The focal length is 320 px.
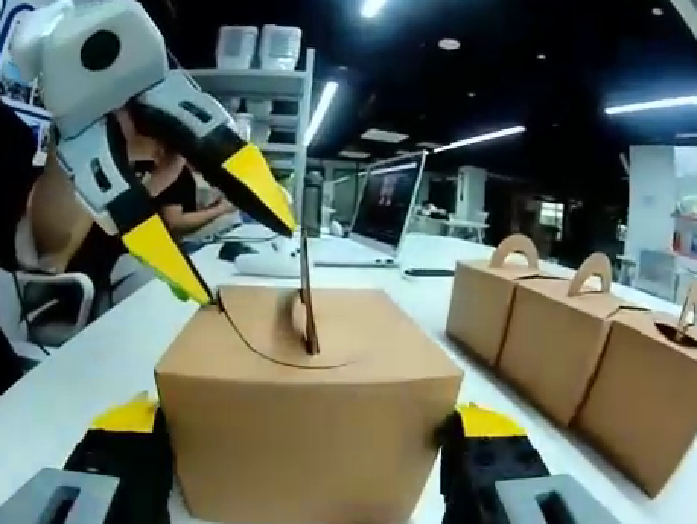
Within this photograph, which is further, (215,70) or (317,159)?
(317,159)

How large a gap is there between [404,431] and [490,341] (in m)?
0.210

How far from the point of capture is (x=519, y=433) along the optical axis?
0.265 feet

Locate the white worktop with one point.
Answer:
(41,416)

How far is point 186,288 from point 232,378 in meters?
0.065

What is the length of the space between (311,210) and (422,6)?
2423mm

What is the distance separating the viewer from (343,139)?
234.30 inches

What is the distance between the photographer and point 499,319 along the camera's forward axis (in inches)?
10.10

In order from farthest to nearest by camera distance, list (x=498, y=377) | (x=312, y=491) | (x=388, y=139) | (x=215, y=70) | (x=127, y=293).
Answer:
(x=388, y=139)
(x=215, y=70)
(x=127, y=293)
(x=498, y=377)
(x=312, y=491)

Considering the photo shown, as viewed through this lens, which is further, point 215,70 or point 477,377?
point 215,70

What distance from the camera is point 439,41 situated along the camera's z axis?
2.675 meters

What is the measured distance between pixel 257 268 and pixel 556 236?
520.5 cm

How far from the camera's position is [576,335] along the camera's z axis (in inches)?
6.87

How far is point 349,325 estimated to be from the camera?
11.9 centimetres

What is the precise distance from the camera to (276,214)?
0.145 metres

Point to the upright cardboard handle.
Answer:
[306,294]

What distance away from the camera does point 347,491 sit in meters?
0.092

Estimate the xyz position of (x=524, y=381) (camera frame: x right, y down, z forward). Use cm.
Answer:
(14.4, 9.4, 21.8)

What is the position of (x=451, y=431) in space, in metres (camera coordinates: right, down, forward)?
(0.035, 0.055, 0.092)
